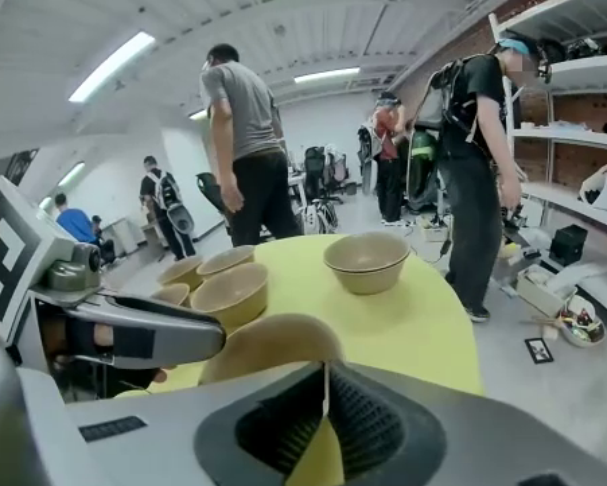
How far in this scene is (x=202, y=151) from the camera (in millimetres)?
4949

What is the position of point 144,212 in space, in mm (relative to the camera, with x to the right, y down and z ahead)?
(-3288, -686, 3741)

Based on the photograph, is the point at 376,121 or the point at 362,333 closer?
the point at 362,333

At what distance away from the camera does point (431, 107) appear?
2.648 feet

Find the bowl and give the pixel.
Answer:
(268, 342)

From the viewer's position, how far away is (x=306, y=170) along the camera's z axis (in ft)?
10.205

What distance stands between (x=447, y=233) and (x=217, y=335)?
220.3cm

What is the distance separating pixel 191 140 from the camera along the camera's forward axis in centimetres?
452.4

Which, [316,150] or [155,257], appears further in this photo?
[155,257]

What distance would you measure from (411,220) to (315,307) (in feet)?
8.793

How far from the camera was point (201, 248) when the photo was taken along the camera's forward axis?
12.240 ft

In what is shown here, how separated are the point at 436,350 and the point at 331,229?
99.82 inches

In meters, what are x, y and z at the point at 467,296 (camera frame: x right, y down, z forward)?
(0.908, 0.287, 0.896)

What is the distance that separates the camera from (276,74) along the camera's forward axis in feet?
11.993

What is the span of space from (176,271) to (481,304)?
1416 millimetres

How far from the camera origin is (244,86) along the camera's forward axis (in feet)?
3.025

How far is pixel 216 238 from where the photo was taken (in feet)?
13.452
